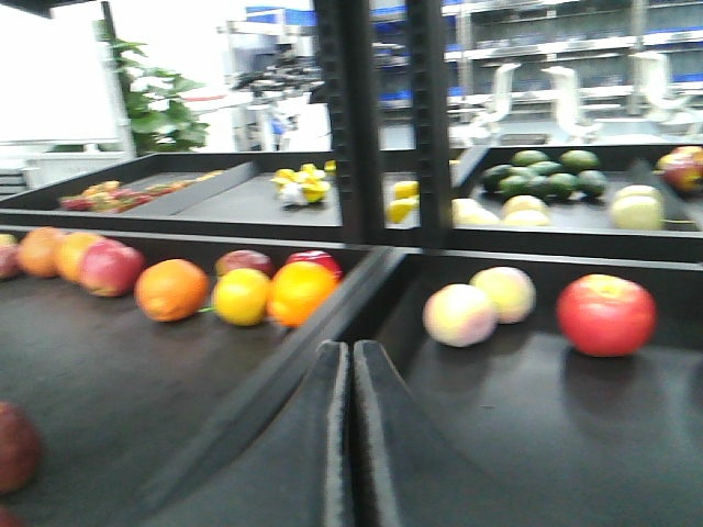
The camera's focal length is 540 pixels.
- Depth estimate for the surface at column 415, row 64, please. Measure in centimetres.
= 75.2
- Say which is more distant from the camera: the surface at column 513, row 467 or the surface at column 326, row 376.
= surface at column 513, row 467
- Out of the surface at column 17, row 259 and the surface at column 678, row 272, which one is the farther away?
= surface at column 17, row 259
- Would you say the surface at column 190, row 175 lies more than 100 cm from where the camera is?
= yes
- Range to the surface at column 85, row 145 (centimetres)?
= 206.0
